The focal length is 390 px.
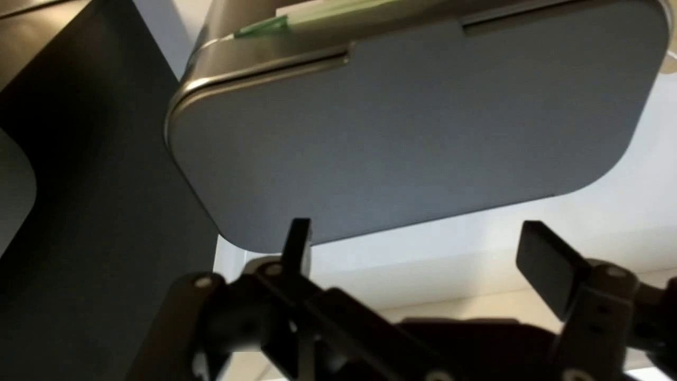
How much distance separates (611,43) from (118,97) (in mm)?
312

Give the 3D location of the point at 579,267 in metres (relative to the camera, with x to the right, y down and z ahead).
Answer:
(0.076, 0.024, 0.124)

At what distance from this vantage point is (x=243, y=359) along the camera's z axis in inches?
27.35

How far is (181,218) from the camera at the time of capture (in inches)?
13.11

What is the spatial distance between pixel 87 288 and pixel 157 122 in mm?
178

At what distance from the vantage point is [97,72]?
0.906 feet

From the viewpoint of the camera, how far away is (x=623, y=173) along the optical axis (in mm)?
567

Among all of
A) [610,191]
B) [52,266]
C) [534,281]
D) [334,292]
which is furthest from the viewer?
[610,191]

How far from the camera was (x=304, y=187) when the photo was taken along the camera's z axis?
0.211m

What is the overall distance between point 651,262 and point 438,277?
16.39 inches

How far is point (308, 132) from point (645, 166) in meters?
0.589

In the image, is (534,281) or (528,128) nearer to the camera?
(534,281)

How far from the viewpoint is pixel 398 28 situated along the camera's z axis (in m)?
0.160

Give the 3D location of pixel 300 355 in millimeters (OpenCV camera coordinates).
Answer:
(-10, 41, 98)

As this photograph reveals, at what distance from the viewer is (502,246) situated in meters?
0.670

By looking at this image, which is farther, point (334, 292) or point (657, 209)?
point (657, 209)

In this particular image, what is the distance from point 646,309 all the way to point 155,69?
402 mm

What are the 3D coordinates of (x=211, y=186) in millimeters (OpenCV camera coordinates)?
(-68, -3, 202)

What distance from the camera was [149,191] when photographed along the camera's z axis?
297 mm

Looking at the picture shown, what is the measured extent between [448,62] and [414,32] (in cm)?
2.1

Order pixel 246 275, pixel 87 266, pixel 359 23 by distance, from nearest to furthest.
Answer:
1. pixel 246 275
2. pixel 359 23
3. pixel 87 266

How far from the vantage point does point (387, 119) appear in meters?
0.186

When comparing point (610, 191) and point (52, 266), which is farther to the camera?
point (610, 191)
